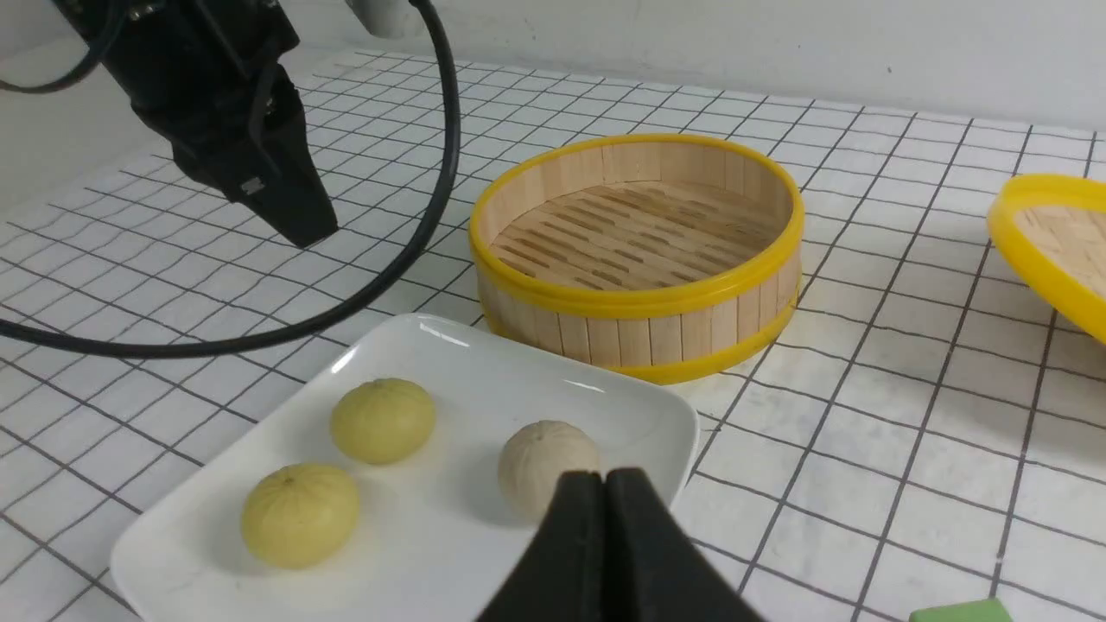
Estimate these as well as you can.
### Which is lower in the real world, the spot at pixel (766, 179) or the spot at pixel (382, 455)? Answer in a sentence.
Of the spot at pixel (766, 179) and the spot at pixel (382, 455), the spot at pixel (382, 455) is lower.

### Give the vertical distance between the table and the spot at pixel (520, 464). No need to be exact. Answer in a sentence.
The spot at pixel (520, 464) is 2 in above the table.

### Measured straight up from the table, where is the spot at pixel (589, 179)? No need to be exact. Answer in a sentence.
Measured up from the table, the spot at pixel (589, 179) is at 2 in.

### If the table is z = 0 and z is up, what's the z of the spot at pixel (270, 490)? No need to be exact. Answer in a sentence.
Relative to the table, the height of the spot at pixel (270, 490) is 2 in.

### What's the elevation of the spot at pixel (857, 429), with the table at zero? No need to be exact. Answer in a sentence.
The spot at pixel (857, 429) is 0 in above the table.

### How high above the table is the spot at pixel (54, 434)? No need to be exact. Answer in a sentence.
The spot at pixel (54, 434) is 0 in above the table.

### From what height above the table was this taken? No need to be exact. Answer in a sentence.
The camera is 12 in above the table.

